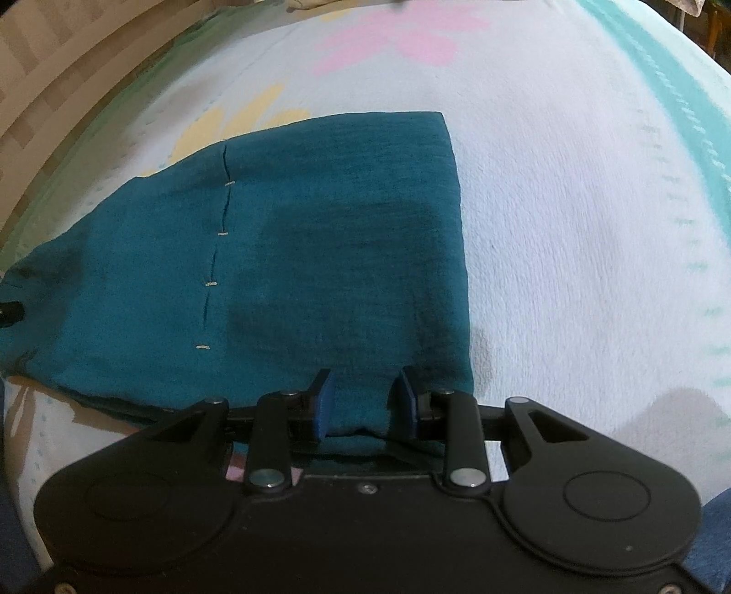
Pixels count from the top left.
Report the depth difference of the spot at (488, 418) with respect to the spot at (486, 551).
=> The spot at (488, 418) is 4.7cm farther back.
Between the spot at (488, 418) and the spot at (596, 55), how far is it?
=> My estimate is 32.6cm.
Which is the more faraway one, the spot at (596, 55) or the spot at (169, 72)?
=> The spot at (169, 72) is deeper.
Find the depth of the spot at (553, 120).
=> It's about 18.2cm away.
